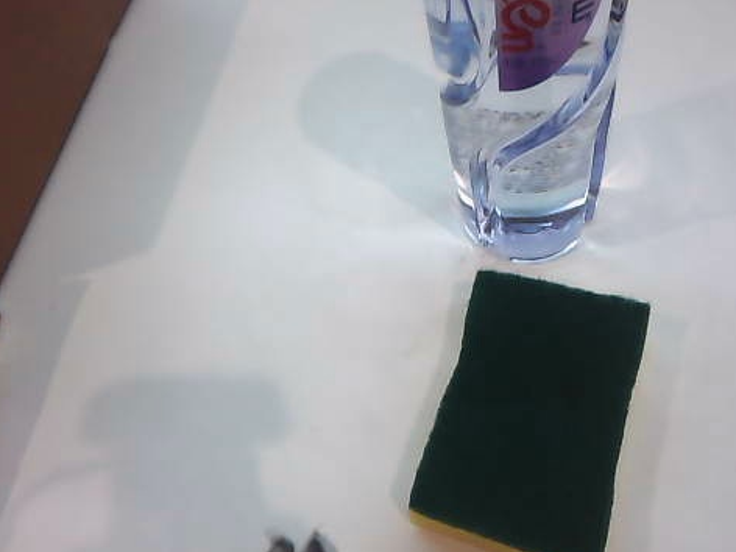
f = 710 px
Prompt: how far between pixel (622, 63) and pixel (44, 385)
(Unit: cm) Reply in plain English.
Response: roughly 32.6 cm

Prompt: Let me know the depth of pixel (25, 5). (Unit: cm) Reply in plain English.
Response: Maybe 36.6 cm.

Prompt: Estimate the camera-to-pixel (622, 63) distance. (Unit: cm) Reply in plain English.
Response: Estimated at 35.7 cm.

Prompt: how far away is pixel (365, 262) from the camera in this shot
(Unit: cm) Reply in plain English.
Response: Roughly 33.7 cm.

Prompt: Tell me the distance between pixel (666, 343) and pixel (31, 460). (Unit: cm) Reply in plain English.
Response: approx 28.4 cm

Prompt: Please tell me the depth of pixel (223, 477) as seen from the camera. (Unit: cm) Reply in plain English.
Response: I'd say 30.6 cm.

